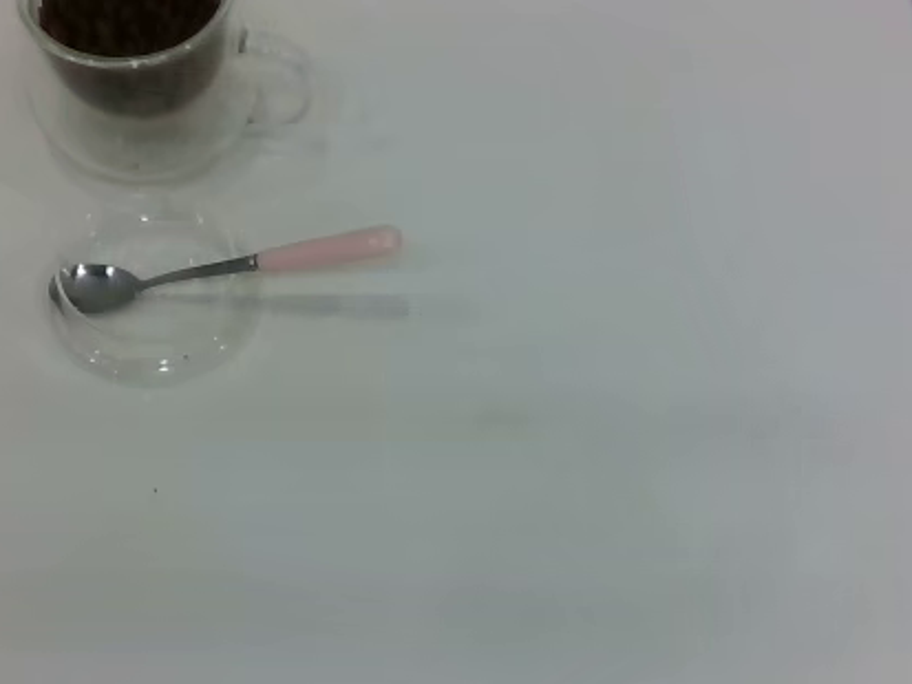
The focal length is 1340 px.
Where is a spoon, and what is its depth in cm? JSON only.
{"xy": [93, 287], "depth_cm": 56.6}
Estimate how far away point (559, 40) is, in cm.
64.3
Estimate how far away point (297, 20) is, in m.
0.649
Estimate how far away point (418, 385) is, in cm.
55.0
